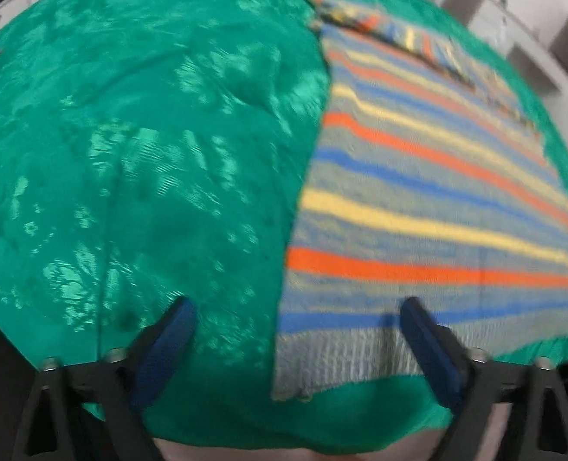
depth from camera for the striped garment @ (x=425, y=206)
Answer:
Looks like 13.8 centimetres.
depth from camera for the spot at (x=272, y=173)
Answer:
Looks like 12.9 centimetres.
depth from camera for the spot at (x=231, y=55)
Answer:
Looks like 16.3 centimetres.
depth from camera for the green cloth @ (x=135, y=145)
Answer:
Looks like 12.0 centimetres.
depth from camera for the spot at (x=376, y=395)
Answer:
Looks like 10.0 centimetres.
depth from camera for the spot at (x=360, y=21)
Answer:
Looks like 24.2 centimetres.
